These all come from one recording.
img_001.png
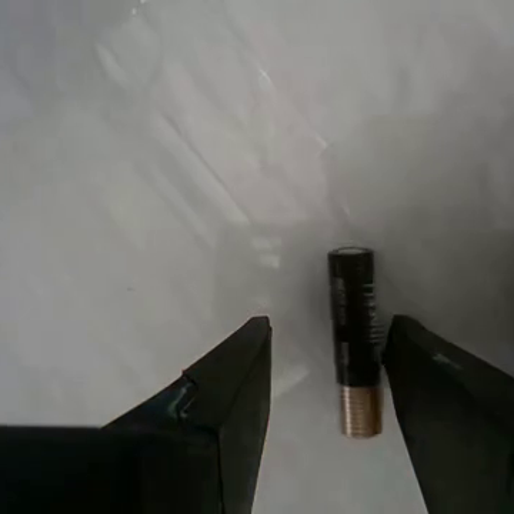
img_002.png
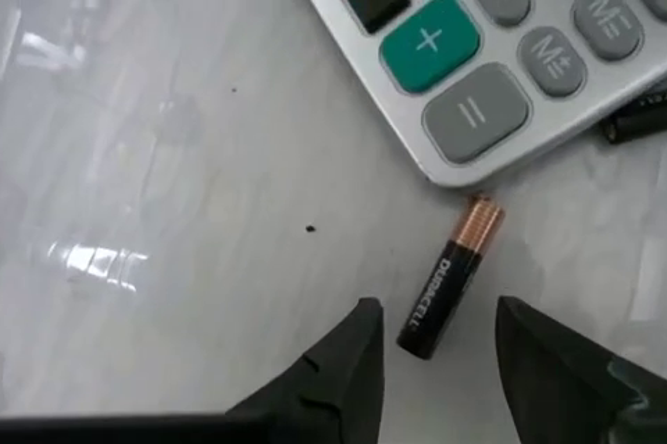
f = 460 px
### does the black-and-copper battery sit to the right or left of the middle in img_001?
right

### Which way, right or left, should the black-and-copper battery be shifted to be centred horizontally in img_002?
left

